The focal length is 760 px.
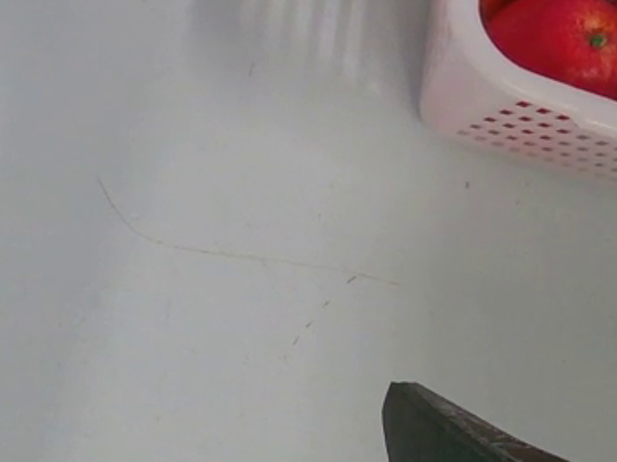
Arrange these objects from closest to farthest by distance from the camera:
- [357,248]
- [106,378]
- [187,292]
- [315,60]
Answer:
[106,378] → [187,292] → [357,248] → [315,60]

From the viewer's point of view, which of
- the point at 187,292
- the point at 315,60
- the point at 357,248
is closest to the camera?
the point at 187,292

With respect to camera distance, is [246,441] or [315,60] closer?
[246,441]

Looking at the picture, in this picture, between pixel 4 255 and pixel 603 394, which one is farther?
pixel 603 394

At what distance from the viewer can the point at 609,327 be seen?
1.460 feet

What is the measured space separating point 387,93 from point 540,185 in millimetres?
102

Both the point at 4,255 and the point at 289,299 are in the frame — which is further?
the point at 289,299

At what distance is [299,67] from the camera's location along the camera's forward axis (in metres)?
0.43

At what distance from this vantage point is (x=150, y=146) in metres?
0.38

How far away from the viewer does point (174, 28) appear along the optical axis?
0.41 metres

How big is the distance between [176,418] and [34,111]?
0.550ft

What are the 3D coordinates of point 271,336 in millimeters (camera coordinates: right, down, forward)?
(-19, 52, 371)

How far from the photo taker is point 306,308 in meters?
0.38

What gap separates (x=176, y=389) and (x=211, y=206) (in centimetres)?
9.5

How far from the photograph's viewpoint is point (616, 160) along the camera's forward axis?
1.390 feet

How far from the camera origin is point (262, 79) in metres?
0.42

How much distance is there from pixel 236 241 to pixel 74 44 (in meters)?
0.13

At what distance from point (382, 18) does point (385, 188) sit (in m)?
0.11

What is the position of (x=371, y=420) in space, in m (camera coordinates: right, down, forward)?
(0.030, 0.093, 0.375)

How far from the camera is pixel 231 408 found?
1.152 feet

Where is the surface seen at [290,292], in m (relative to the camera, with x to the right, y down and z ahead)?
(-0.010, 0.031, 0.383)

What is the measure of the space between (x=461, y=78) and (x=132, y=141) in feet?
0.52

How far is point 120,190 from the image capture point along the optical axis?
36.9cm
